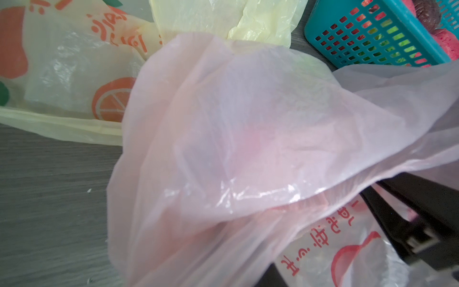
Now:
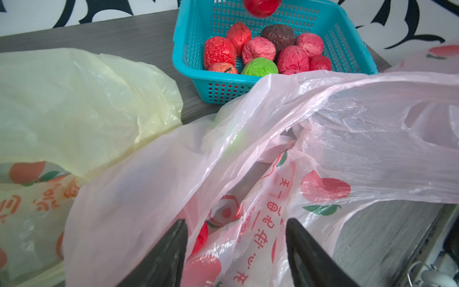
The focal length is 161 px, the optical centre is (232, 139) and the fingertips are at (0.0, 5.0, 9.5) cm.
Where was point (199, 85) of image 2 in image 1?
[331, 6]
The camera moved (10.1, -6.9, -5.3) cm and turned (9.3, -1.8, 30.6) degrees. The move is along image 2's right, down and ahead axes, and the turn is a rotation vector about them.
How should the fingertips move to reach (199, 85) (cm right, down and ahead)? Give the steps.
In image 1: (331, 6)
Lens distortion: small
With the camera's turn undone = (331, 6) rotated by (-9.3, 1.8, -30.6) degrees = (258, 15)
Shift in y = 15 - 85 = -70 px
Pixels from centre = 15 - 139 = -124 px
Depth = (focal length * move down - pixels from centre * move ahead) / shift = (161 * (-6.9) - (-124) * (-5.3)) / (-70) = (-1110.9 - 657.2) / (-70) = -1768.1 / (-70) = 25.3 cm
Right of the camera ≈ -5.1 cm
Down from the camera ≈ -8.0 cm
Offset = (right, down, depth) - fingertips = (-5.1, -8.0, 25.3) - (0.0, 5.0, 9.5) = (-5.1, -13.0, 15.8) cm
Between the fingers? no
